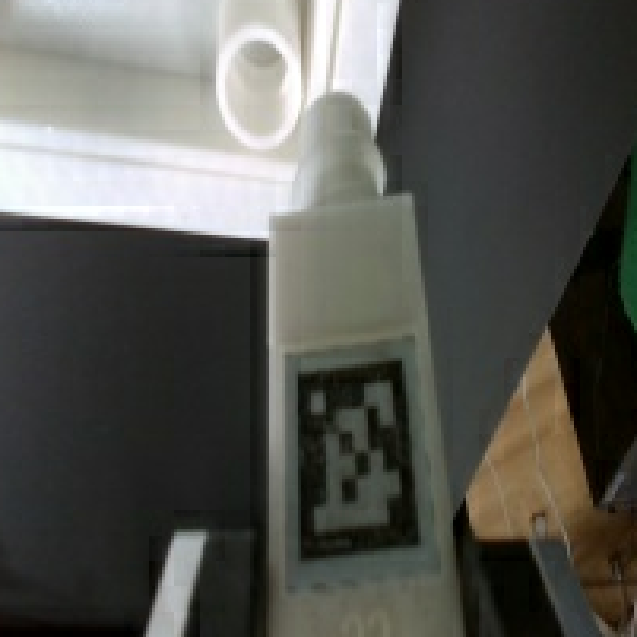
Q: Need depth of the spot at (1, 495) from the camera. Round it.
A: about 14 inches
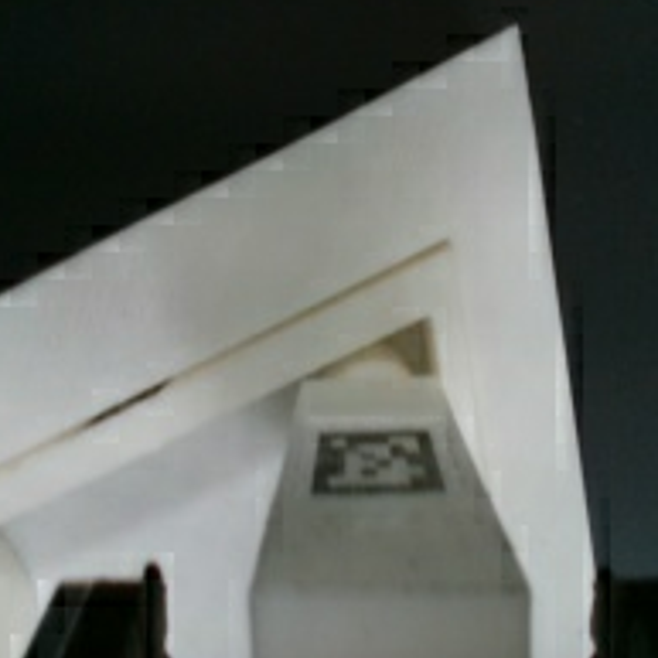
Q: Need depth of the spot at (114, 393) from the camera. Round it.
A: about 5 inches
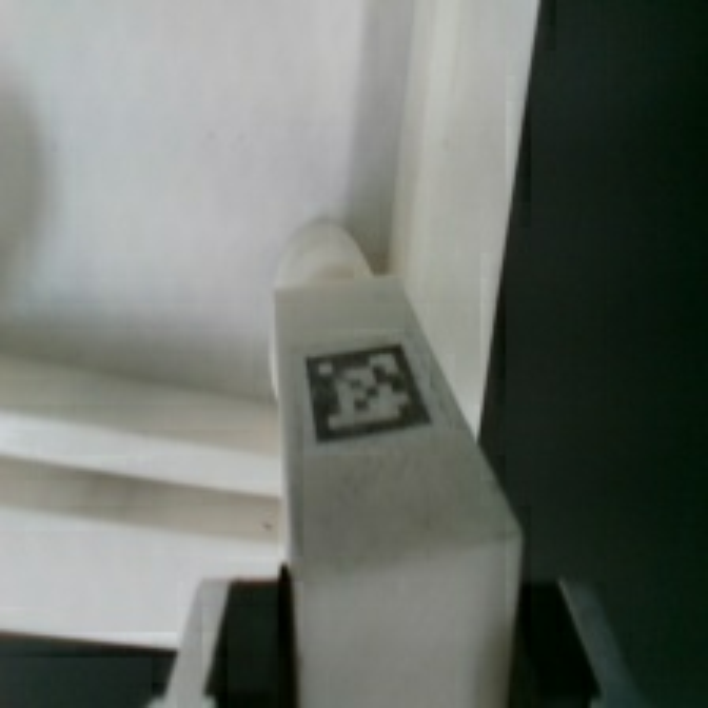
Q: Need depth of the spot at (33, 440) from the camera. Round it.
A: about 5 inches
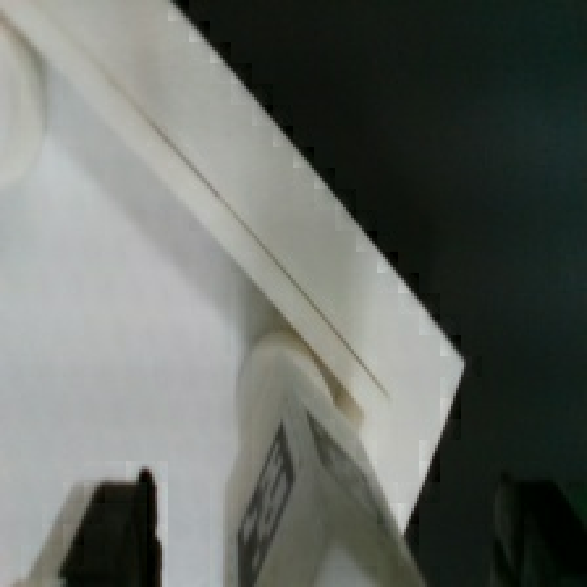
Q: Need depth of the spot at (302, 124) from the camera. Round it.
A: about 6 inches
